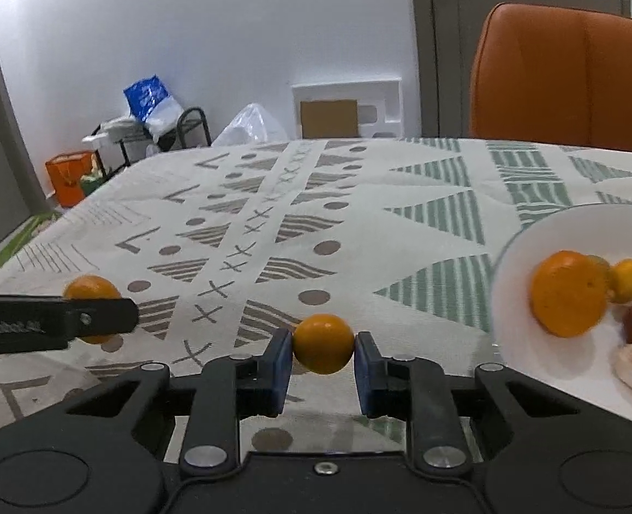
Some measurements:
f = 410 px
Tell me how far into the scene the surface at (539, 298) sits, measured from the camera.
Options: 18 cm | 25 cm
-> 18 cm
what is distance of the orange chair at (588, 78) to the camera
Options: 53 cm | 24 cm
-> 53 cm
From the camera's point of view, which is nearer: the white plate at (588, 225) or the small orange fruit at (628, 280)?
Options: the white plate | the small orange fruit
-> the small orange fruit
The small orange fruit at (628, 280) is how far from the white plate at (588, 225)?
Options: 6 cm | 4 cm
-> 4 cm
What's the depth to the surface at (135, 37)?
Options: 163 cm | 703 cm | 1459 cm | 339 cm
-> 163 cm
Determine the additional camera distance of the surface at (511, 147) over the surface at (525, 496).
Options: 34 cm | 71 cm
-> 34 cm
